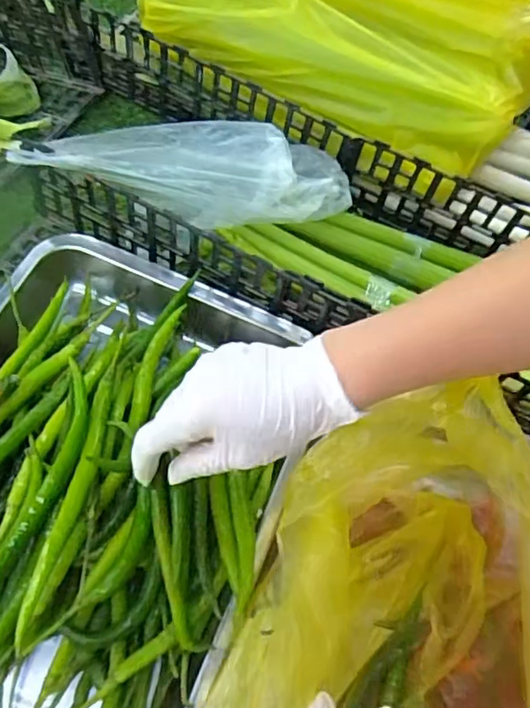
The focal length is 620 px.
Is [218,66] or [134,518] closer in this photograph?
[134,518]

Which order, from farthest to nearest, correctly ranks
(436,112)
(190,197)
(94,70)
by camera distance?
(94,70) → (436,112) → (190,197)

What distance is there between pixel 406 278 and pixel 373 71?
21.2cm

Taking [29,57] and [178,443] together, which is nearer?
[178,443]

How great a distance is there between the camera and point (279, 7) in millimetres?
593

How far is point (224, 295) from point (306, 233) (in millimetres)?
112

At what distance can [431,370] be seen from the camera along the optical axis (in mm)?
372

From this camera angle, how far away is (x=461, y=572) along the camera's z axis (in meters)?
0.48

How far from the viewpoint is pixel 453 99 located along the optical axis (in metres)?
0.59

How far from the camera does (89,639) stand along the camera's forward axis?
0.45m

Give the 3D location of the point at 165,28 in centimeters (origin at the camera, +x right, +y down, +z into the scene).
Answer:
(-10.5, -34.1, 61.6)

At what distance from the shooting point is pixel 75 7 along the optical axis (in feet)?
2.02

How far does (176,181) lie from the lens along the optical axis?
53.1 centimetres

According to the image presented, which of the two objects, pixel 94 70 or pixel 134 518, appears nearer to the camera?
pixel 134 518

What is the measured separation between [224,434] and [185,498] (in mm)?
103

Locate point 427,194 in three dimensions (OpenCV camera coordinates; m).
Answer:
(0.170, -0.166, 0.627)

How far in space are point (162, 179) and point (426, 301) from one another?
0.893 ft

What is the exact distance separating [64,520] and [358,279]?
332 mm

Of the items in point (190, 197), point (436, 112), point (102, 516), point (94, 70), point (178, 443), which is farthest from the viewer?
point (94, 70)

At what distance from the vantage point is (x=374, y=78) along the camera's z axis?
593 mm

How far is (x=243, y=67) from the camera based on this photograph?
62.2cm

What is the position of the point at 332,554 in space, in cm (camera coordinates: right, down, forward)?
(4.2, 12.3, 39.8)

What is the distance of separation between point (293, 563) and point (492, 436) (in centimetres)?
17.6
